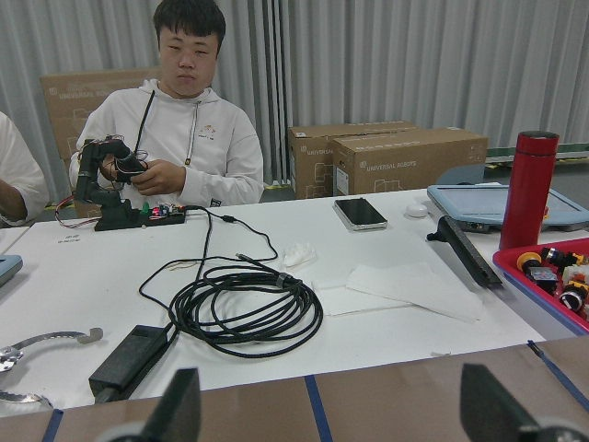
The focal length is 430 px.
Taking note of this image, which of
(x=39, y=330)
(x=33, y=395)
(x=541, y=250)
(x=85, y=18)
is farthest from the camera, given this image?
(x=85, y=18)

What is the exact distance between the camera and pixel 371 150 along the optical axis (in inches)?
100.36

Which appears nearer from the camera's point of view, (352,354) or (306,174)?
(352,354)

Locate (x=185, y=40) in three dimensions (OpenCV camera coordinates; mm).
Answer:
(-318, -516, 1227)

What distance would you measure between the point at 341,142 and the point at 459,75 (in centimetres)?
132.6

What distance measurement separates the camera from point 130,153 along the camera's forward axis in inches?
42.61

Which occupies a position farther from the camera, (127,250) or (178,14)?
(178,14)

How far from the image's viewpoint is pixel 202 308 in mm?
667

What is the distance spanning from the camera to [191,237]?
0.92 meters

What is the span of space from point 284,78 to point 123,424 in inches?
119.69

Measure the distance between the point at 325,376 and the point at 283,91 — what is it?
2.99 m

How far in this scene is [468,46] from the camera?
10.830ft

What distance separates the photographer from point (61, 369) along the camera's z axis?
55.8 cm

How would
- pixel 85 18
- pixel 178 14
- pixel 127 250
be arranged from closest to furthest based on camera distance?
pixel 127 250
pixel 178 14
pixel 85 18

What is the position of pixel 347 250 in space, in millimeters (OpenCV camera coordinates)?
(99, 58, 832)

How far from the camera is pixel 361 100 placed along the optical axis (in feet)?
10.92

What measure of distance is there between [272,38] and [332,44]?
446 millimetres

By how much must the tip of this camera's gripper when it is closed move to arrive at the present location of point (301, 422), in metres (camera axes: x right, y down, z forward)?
(-0.007, 0.122, 0.221)

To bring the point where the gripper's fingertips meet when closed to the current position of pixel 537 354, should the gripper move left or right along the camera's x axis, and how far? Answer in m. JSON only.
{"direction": "right", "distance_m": 0.239}

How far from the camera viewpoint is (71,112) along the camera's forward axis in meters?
2.54

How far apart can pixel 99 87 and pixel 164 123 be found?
1548 mm

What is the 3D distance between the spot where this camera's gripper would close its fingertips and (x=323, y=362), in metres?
0.42

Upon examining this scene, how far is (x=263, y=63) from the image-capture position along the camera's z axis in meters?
3.10

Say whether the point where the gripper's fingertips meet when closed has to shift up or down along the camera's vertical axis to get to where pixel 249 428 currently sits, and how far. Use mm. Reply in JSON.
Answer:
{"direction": "down", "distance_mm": 125}

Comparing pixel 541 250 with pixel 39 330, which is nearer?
pixel 39 330

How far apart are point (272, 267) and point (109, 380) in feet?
1.15

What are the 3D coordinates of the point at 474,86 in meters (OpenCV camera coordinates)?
(1.424, -1.079, 3.421)
